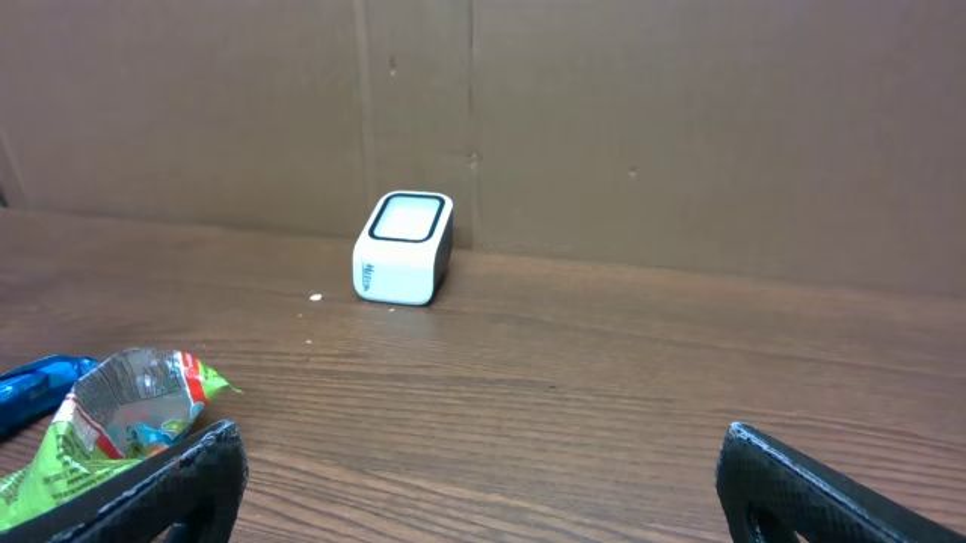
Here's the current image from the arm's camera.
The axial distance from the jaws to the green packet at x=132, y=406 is 17cm.
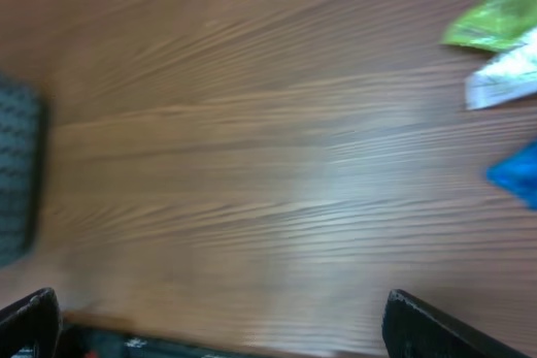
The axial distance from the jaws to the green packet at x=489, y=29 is 33cm.
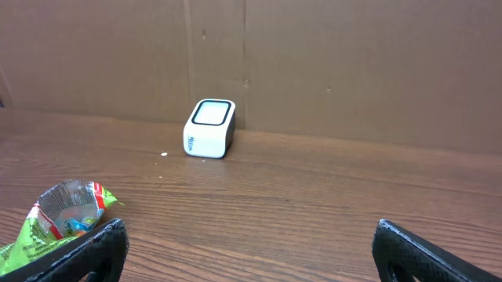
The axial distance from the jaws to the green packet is 17cm.
